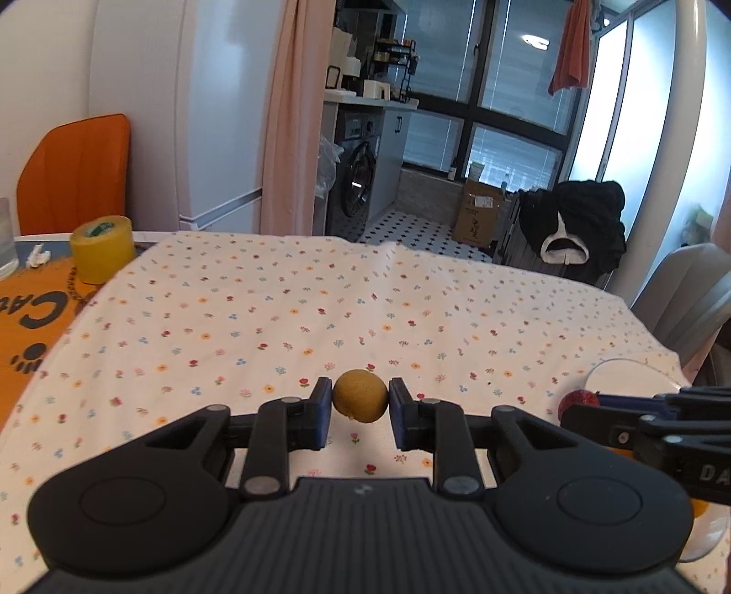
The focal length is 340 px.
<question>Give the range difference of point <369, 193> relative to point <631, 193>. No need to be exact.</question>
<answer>That's about 98 centimetres.</answer>
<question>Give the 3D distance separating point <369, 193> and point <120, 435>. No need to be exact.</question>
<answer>It comes to 202 centimetres.</answer>
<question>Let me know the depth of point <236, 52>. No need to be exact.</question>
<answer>Roughly 66 centimetres from the viewpoint.</answer>
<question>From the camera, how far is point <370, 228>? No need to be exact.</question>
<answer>Its depth is about 231 centimetres.</answer>
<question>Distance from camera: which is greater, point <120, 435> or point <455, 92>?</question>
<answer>Point <455, 92>, I'd say.</answer>
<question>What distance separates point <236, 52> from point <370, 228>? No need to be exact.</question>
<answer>Just about 170 centimetres.</answer>
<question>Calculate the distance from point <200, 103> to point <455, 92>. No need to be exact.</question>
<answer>Around 224 centimetres.</answer>
